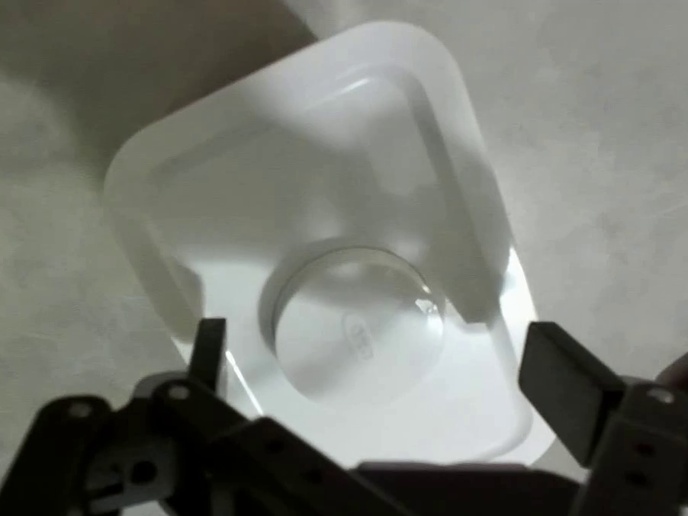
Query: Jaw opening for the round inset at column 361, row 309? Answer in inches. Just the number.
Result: 2.1
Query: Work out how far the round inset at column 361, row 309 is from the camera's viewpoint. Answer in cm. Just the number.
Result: 17.2
